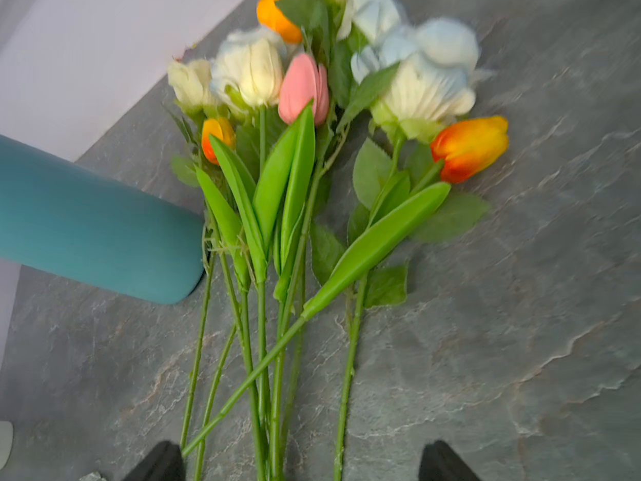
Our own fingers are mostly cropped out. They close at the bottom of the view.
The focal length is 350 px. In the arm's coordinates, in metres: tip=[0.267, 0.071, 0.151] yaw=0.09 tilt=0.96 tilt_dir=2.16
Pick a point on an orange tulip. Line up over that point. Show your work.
Orange tulip: at (471, 143)
Going straight down, the gripper lands at: (432, 429)
Offset right in the image: about 0.048 m
Offset up in the image: about 0.150 m
Image right, in the arm's axes = (cos(yaw), sin(yaw)) = (cos(0.09), sin(0.09)) = (0.996, 0.090)
Image up, in the arm's axes = (-sin(yaw), cos(yaw)) = (-0.090, 0.996)
Move = offset right * image right + offset up * image up = 0.048 * (0.996, 0.090) + 0.150 * (-0.090, 0.996) = (0.034, 0.154) m
New position = tip + move = (0.267, 0.071) + (0.034, 0.154) = (0.301, 0.225) m
Length of the move = sqrt(0.034^2 + 0.154^2) = 0.158 m
Lined up to begin with (within 0.02 m)? 0.158 >= 0.02, so no
